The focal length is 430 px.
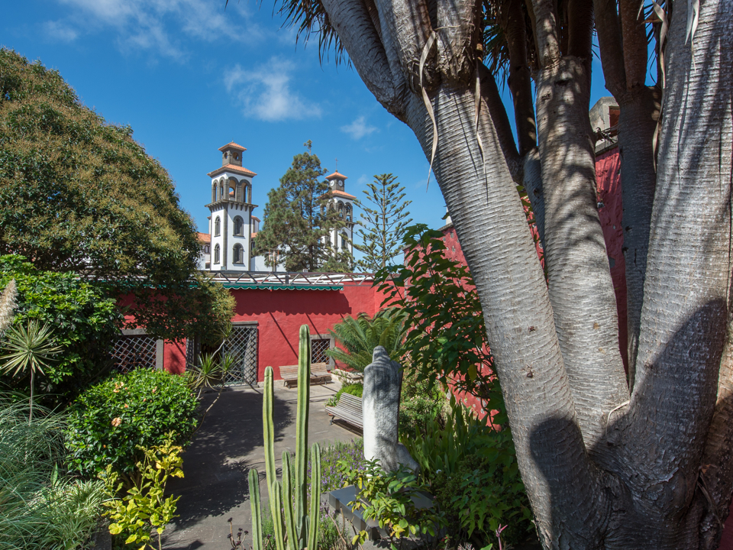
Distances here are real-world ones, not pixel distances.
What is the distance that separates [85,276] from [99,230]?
818mm

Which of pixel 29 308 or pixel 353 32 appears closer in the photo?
pixel 353 32

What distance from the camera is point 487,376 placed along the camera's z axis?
10.9 feet

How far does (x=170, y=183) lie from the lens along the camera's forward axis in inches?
279

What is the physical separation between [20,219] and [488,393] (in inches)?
203

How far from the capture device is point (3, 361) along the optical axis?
4081mm

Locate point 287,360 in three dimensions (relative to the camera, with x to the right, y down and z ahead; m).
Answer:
(-2.15, 2.35, 11.88)

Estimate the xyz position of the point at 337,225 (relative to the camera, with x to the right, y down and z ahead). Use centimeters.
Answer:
(-162, -286, 2505)

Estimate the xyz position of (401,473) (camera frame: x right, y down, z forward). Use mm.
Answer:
(257, 1435, 3069)

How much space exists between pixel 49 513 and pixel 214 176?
34704mm

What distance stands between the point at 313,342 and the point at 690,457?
36.6 feet

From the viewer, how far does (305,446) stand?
6.31 feet

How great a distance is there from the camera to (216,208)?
114 feet

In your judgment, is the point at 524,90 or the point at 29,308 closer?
the point at 524,90

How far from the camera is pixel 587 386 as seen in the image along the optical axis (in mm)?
1638

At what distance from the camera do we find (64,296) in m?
4.32

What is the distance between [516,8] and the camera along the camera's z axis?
2.73 meters

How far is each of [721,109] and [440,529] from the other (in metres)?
3.04

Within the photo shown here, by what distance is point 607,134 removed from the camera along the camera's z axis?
10.6ft

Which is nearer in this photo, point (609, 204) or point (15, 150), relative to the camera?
point (609, 204)

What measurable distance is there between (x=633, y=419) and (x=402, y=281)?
6.04 ft

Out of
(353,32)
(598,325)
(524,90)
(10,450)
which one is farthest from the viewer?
(10,450)

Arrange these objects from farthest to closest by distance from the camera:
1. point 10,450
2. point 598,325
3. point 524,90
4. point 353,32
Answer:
point 10,450 → point 524,90 → point 353,32 → point 598,325
